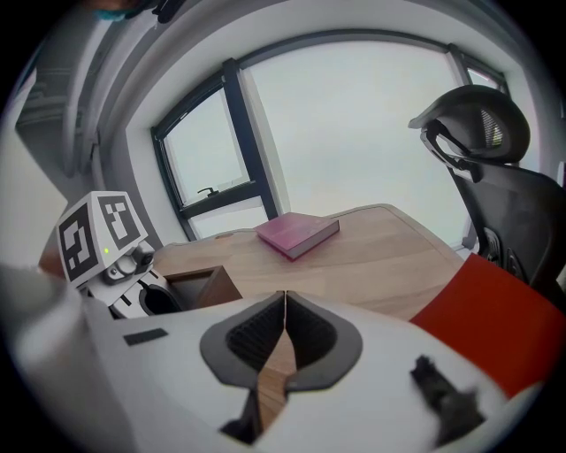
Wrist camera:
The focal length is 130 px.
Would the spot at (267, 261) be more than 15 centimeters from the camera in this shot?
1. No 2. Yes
2
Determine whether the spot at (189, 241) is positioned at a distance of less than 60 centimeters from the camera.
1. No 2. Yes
1
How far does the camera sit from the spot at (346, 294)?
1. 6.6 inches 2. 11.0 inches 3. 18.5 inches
1
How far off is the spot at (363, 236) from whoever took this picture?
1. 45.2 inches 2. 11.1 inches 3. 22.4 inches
2
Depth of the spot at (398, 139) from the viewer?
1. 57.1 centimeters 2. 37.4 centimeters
1
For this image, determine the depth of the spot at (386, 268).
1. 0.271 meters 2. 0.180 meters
2
